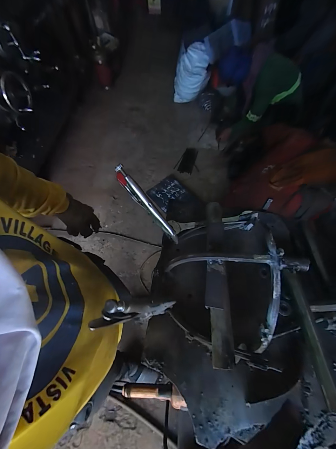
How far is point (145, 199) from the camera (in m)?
0.40
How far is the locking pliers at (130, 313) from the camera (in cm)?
28.6
